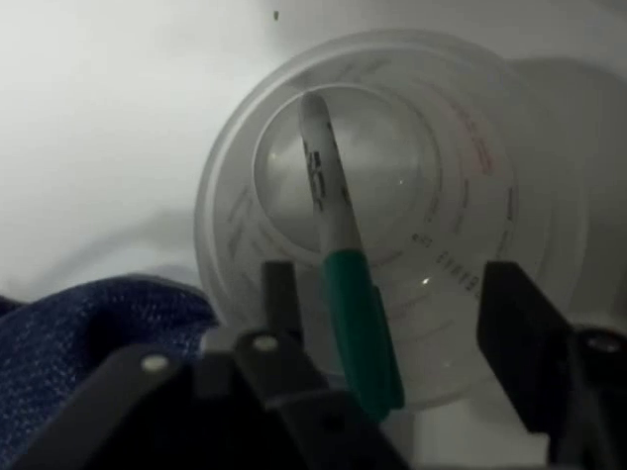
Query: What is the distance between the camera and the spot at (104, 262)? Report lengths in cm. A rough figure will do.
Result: It's 28 centimeters away.
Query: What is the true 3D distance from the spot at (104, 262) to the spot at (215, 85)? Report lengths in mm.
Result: Just about 80 millimeters.
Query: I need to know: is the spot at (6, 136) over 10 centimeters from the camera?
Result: yes
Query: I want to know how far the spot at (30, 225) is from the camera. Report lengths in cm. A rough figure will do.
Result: Approximately 27 centimeters.
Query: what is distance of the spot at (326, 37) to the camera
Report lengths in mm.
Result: Depth: 268 millimeters.
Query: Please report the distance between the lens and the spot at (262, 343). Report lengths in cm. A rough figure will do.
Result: The spot at (262, 343) sits about 13 centimeters away.
